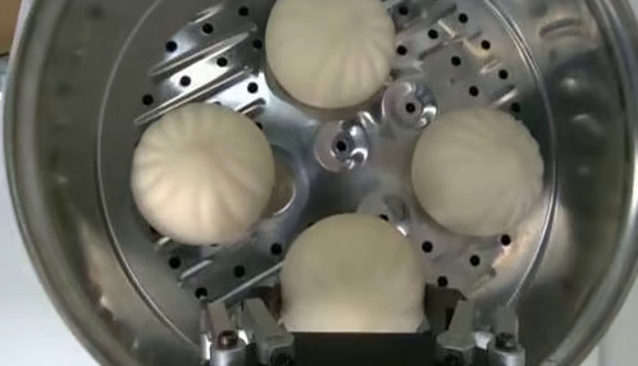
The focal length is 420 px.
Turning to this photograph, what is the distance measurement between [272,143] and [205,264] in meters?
0.08

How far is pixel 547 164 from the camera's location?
0.25 meters

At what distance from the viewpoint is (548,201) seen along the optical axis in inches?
9.86

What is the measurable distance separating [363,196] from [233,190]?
8.3cm

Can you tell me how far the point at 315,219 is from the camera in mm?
253

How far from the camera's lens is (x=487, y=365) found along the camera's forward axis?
0.470ft

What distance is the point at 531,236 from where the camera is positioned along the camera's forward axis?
0.834 feet

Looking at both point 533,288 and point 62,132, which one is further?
point 533,288

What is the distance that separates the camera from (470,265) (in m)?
0.26

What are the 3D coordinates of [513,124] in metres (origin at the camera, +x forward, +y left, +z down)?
(0.227, -0.106, -0.032)

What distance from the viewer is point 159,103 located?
25.8 cm

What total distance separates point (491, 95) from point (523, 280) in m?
0.12

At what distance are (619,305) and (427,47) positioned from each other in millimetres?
181

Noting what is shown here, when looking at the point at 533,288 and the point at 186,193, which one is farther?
the point at 533,288

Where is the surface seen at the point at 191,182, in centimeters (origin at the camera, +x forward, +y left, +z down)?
(20.6, 6.2, 0.0)

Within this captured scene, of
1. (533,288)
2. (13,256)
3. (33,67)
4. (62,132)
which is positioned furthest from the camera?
(13,256)

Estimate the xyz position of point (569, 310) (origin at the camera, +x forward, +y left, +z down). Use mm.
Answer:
(198, -123, 62)

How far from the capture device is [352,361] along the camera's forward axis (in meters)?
0.14

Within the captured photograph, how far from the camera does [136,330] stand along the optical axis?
19.6 centimetres

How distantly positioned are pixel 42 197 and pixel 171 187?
53 millimetres

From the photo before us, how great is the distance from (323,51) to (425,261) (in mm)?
137

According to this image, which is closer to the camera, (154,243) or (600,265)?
(600,265)

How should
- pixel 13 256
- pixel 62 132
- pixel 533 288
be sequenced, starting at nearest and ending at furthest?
pixel 62 132, pixel 533 288, pixel 13 256
